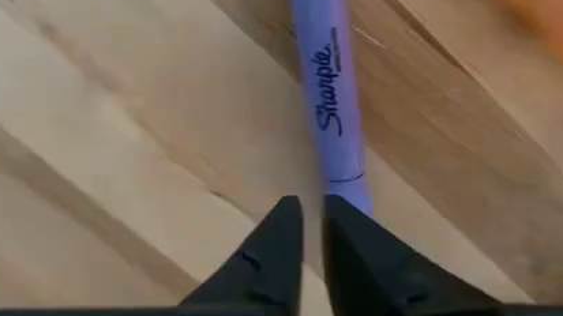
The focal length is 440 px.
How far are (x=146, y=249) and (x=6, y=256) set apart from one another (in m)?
0.06

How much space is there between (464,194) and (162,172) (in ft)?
0.40

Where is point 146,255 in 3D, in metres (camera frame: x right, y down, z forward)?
(-0.057, 0.041, 0.185)

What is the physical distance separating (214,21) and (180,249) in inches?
3.70

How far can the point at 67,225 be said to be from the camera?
0.18 meters

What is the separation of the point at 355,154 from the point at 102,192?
0.10 meters

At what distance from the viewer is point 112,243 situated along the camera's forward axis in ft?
0.60

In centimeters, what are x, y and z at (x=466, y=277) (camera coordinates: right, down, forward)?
(7.9, 5.1, 19.2)

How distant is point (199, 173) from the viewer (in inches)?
6.87

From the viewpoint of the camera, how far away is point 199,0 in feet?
0.51

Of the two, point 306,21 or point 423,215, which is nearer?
point 306,21

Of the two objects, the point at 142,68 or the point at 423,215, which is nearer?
the point at 142,68

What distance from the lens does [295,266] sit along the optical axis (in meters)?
0.07

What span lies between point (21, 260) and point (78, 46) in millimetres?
95

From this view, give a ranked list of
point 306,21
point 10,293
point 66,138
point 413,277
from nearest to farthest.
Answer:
point 413,277 < point 306,21 < point 66,138 < point 10,293

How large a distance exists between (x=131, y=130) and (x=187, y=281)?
2.72 inches

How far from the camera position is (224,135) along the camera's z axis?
6.68 inches

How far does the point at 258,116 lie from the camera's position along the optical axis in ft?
0.55

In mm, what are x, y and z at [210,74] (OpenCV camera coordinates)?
(-26, -31, 162)

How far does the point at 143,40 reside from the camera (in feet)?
0.52

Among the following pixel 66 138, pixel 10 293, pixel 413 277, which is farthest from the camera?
pixel 10 293

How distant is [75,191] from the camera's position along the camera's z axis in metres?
0.18

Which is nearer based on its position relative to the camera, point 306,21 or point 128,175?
point 306,21
